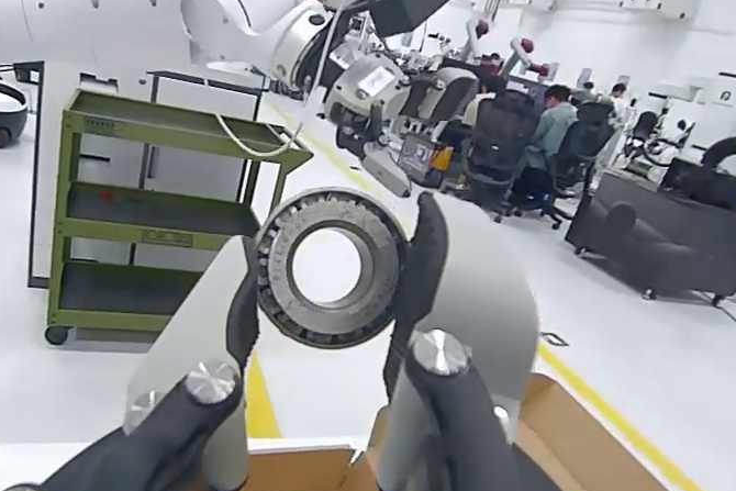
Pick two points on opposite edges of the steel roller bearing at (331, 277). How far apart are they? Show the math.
Physical size ≈ 3.8 cm
Opposite edges: (331, 190), (331, 348)
Size in the image = 348 - 190 = 158 px
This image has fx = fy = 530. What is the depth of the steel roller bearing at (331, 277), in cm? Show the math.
Distance from the camera = focal length · physical size / size in the image = 530 · 3.8 / 158 = 12.7 cm
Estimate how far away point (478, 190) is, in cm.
347.9
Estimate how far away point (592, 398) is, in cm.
171.6
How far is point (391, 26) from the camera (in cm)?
38.2
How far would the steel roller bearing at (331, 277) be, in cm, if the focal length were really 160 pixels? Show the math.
Distance from the camera = focal length · physical size / size in the image = 160 · 3.8 / 158 = 3.8 cm
